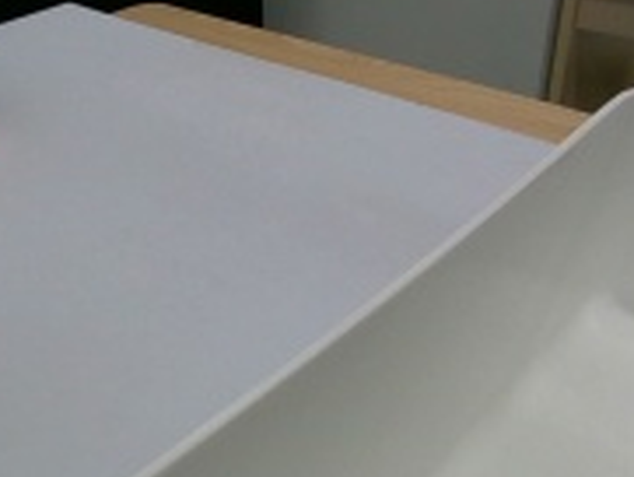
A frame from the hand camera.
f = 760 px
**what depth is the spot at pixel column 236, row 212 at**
Around 39.5 centimetres.

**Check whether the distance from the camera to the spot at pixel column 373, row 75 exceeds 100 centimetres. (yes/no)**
No

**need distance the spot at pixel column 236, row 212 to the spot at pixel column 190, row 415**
It comes to 14.3 centimetres.

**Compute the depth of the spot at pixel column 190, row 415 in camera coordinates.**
Estimated at 27.5 centimetres.

